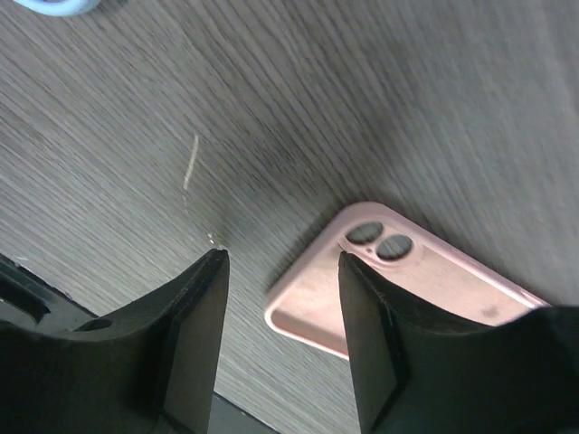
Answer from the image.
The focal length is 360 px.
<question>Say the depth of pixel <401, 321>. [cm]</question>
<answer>7.6</answer>
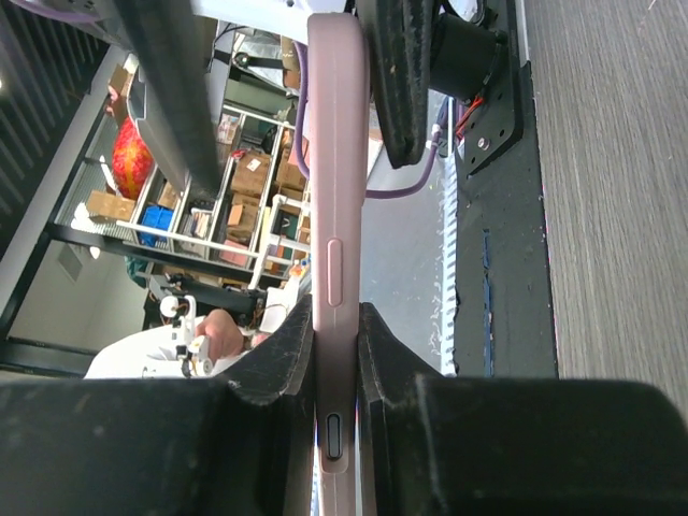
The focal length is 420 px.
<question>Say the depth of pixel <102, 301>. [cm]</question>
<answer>395.3</answer>
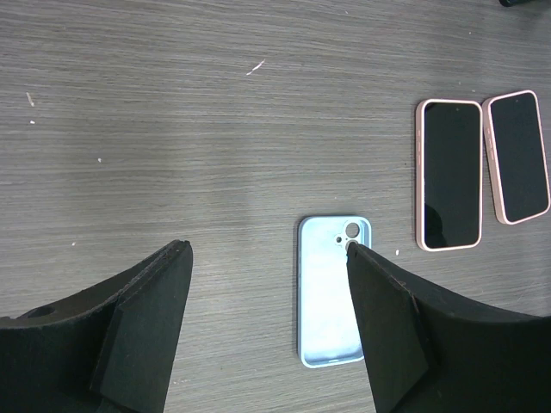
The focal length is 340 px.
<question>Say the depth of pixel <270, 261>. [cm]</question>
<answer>32.8</answer>
